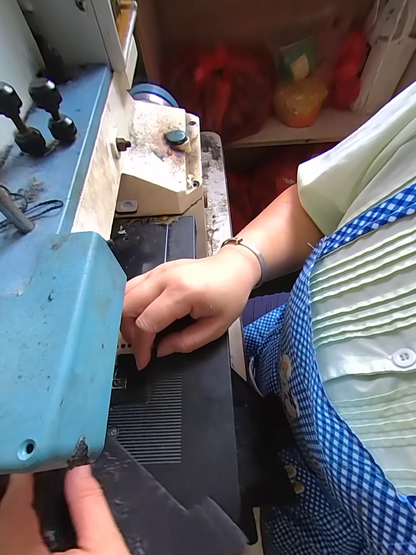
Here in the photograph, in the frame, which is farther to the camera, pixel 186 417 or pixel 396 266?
pixel 186 417

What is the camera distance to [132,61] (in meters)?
0.34

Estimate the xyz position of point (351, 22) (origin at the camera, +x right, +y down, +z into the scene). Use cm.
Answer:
(44.0, -77.0, 84.7)

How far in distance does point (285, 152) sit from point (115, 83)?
3.110 feet

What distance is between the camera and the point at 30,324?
0.11m

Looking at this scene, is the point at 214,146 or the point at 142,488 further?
the point at 214,146

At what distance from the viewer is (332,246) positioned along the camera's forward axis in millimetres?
225

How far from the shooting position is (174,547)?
146mm

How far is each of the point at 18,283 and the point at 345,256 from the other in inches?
8.93

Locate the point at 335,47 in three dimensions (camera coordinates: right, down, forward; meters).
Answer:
(0.423, -0.751, 0.910)

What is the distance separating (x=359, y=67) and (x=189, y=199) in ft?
3.30

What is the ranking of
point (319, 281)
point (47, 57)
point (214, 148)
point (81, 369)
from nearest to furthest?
point (81, 369) < point (319, 281) < point (47, 57) < point (214, 148)

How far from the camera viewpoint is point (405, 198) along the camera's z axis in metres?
0.18

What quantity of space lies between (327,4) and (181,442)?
1.27 meters

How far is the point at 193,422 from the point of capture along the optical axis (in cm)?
19.0

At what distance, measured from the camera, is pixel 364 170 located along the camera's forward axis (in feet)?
0.73

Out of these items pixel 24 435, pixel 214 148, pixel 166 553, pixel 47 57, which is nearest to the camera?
pixel 24 435

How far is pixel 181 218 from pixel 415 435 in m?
0.28

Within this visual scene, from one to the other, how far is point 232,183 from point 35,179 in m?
1.00

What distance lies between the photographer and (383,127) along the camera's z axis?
210 mm

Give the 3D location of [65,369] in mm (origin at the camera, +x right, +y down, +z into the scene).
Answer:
(-59, 39, 100)

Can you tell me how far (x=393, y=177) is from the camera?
19.8 cm
